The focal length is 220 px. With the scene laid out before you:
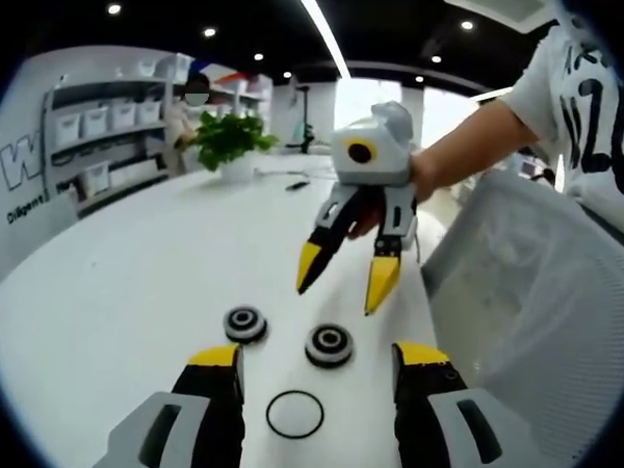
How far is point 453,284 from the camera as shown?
0.826 ft

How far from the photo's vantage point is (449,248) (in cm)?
27.6

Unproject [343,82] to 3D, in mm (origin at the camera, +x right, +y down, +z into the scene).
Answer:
(691, -3406, 4081)

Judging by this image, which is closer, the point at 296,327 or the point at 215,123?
the point at 296,327

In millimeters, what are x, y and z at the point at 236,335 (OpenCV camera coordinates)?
(-69, 91, 178)

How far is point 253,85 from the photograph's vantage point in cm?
341.0

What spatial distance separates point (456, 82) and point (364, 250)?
5265 mm

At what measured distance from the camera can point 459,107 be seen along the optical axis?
11.388ft

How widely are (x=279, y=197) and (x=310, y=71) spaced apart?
5.009 meters

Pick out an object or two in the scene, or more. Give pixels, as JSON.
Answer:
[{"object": "loose ring", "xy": [294, 414]}]

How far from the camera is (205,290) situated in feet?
0.838

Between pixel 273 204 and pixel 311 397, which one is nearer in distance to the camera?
pixel 311 397

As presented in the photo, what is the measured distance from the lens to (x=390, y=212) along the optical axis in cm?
19.6

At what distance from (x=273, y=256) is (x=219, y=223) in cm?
20.1

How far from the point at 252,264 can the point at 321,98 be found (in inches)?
200.16

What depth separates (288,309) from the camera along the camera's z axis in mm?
235

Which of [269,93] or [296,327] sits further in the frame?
[269,93]

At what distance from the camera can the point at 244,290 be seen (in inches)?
10.25
